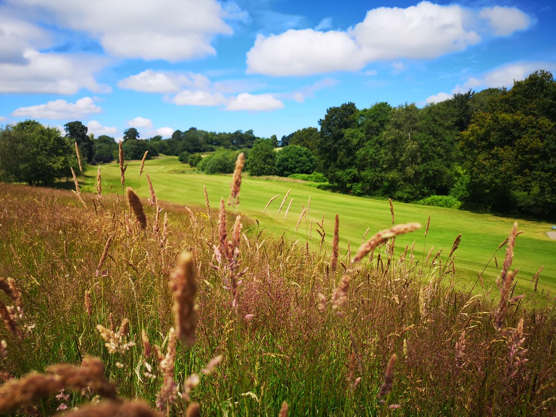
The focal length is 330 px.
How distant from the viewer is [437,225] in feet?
60.9

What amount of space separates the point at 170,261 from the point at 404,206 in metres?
28.4

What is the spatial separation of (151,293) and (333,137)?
49118 mm

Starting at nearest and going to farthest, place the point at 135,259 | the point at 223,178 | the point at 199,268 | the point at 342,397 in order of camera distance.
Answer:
the point at 342,397 < the point at 199,268 < the point at 135,259 < the point at 223,178

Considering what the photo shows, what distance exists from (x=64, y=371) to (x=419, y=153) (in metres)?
44.1

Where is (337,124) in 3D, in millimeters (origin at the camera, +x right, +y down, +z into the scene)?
(9169, -13052, 50969)

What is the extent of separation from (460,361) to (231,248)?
7.40 ft

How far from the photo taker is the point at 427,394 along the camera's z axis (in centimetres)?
233

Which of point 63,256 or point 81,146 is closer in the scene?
point 63,256

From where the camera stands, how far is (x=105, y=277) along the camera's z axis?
12.1ft

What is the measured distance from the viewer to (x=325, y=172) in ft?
167

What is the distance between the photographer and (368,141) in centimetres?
4809

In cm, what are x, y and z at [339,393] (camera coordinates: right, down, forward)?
(44, 132, 234)

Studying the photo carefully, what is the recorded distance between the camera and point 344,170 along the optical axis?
4875 centimetres

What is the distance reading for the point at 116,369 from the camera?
2387 millimetres

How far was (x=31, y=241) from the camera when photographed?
4832mm

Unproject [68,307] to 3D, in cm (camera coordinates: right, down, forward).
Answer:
(-168, 80, 264)

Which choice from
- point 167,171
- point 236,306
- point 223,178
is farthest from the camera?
point 167,171

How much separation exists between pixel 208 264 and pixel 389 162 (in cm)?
4235

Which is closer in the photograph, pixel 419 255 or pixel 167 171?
pixel 419 255

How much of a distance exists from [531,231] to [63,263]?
24760mm

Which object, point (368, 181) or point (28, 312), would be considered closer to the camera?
point (28, 312)

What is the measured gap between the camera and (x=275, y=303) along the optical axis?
8.87 feet
